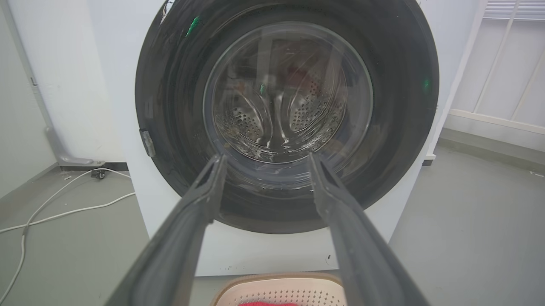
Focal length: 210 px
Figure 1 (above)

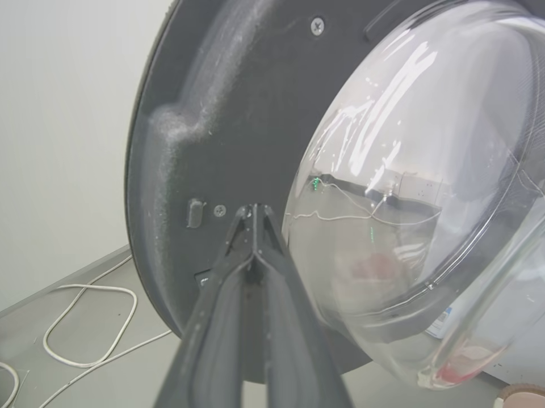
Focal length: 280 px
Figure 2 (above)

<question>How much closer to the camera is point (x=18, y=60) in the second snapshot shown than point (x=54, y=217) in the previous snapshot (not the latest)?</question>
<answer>28.1 cm</answer>
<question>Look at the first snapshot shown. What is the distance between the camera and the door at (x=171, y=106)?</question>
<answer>33.0 cm</answer>
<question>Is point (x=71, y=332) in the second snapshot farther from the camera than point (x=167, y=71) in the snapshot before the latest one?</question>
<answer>yes</answer>
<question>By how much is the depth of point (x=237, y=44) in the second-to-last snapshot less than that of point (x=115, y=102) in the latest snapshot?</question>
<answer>29.8 cm</answer>
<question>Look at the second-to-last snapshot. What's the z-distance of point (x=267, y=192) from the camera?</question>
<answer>43.5 cm</answer>
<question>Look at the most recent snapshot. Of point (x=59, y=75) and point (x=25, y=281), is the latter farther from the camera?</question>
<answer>yes</answer>
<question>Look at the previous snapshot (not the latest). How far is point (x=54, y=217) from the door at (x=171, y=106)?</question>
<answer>87.6 cm</answer>
